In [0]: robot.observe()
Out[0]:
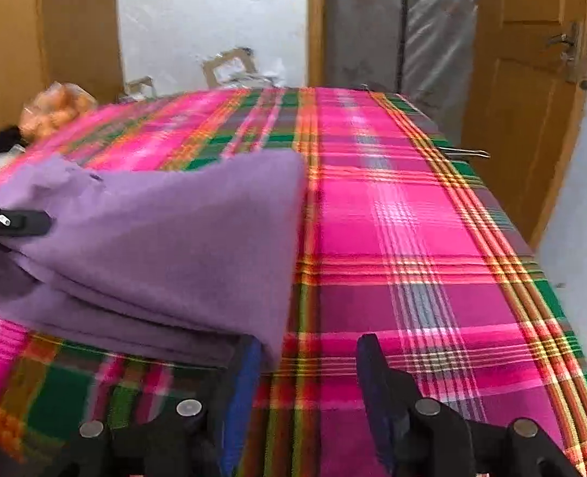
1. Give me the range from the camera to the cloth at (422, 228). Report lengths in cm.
23.4 cm from the camera.
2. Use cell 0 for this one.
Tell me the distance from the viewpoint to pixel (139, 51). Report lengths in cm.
137.2 cm.
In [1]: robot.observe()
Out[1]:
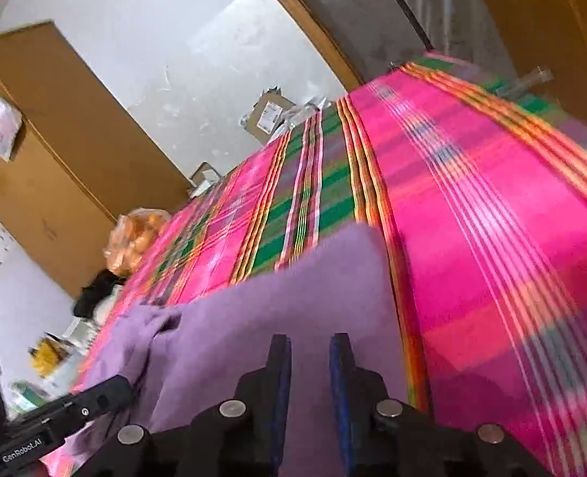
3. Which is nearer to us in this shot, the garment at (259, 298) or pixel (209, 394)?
Pixel (209, 394) is closest.
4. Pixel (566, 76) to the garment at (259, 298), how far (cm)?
They're about 122.2 cm apart.
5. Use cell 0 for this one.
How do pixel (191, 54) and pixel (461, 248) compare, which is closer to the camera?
Pixel (461, 248) is nearer.
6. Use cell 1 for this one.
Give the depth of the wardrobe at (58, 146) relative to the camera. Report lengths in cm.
It's roughly 110.4 cm from the lens.
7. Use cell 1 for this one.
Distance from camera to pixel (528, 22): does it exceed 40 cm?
yes
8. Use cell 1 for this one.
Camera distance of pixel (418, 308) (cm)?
It's about 16.1 cm away.
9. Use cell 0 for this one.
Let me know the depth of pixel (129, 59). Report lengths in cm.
I'd estimate 139.8 cm.
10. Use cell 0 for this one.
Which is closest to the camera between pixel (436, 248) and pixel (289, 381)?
It looks like pixel (289, 381) is nearer.
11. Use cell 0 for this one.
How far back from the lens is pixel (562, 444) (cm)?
That's 9.2 cm.
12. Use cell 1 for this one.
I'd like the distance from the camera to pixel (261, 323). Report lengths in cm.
I'd say 20.4 cm.
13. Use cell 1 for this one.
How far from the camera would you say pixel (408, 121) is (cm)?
It's roughly 34.5 cm from the lens.
